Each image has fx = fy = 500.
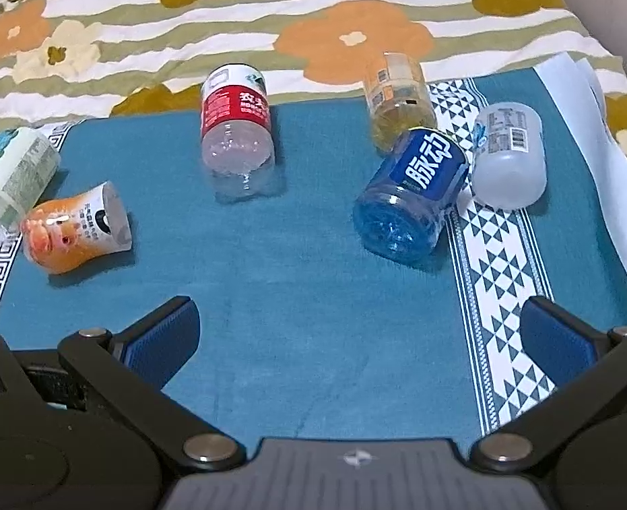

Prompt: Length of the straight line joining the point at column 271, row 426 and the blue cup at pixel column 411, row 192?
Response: 7.2 inches

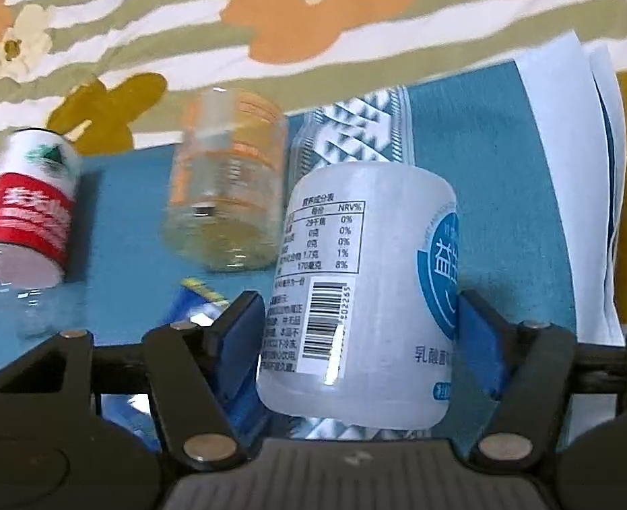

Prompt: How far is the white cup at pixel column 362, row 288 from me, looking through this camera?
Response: 4.9 inches

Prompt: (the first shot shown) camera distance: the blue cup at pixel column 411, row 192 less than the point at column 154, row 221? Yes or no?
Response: yes

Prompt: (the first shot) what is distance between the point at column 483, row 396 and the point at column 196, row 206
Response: 11.0 inches

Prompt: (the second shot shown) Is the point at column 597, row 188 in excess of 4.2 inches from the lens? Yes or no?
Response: yes

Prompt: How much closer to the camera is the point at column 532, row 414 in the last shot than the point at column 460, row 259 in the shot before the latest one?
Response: 12.0 inches

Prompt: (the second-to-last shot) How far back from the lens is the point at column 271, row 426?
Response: 12.4 inches

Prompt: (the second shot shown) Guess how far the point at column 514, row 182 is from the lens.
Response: 9.6 inches

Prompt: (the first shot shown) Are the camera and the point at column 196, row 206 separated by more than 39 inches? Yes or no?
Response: no

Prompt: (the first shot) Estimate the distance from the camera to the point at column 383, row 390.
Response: 12.7 inches

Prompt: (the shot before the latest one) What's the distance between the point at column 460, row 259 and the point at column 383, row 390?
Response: 4.6 inches

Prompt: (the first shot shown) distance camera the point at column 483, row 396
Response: 12.1 inches

